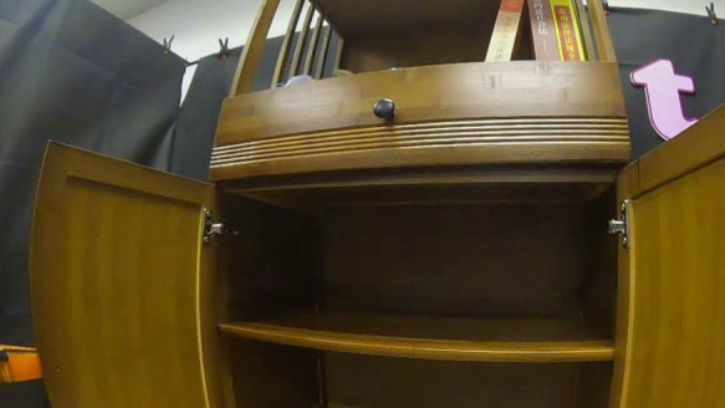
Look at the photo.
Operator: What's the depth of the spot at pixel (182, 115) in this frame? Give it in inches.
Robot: 51.7 inches
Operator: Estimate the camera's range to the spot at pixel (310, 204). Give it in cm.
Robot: 73.5 centimetres
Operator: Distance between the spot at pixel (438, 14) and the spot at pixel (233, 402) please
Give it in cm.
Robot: 102.2 centimetres
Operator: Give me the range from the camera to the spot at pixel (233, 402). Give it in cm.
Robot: 52.4 centimetres
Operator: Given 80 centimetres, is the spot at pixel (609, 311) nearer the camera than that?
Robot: yes
